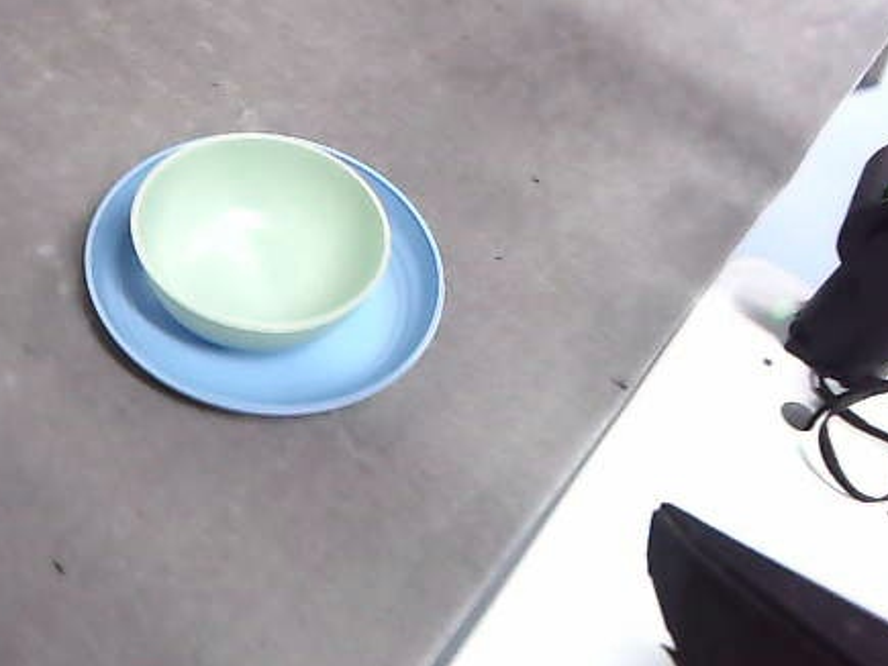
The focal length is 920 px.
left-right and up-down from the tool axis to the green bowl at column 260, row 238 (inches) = left by 1.2; down by 3.2
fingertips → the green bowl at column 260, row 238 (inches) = 17.1
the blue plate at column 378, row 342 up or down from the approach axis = down
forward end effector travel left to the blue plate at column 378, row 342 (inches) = 14.6
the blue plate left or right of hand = right
